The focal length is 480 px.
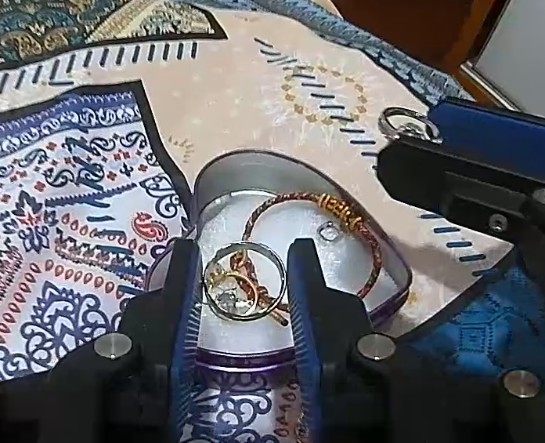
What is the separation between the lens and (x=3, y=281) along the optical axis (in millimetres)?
178

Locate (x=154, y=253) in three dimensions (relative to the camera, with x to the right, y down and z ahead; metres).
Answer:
(-0.053, 0.015, 0.213)

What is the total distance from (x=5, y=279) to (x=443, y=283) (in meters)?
0.195

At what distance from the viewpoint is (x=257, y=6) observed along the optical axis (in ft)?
1.444

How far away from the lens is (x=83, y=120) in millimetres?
224

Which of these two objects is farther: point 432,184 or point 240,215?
point 240,215

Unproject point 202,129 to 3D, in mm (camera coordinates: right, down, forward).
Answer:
(-38, -50, 257)

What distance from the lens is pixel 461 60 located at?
3.921 feet

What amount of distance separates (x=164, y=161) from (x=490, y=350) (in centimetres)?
18.3

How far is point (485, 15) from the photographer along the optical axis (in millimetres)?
1056

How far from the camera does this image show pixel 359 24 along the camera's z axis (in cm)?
144.8

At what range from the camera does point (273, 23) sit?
0.338m

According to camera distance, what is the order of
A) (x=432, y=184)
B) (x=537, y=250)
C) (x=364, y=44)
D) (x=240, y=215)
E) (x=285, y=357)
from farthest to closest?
(x=364, y=44), (x=240, y=215), (x=285, y=357), (x=432, y=184), (x=537, y=250)

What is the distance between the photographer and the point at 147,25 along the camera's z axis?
276 millimetres

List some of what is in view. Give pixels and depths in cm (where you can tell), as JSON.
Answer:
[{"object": "plain silver ring", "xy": [246, 285]}, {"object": "heart tin", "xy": [391, 283], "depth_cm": 18.2}]

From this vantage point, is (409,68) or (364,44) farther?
(364,44)

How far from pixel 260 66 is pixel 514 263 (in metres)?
0.193

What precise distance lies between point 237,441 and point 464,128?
5.42 inches
